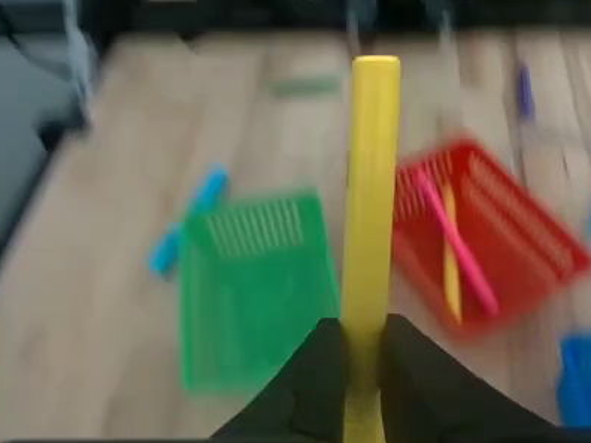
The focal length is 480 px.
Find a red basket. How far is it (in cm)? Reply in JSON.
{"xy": [494, 228], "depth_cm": 41.1}
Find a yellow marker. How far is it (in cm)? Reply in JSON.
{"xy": [372, 208], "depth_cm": 9.3}
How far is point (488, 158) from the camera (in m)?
0.39
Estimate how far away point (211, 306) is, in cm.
38.9
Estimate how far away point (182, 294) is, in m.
0.35
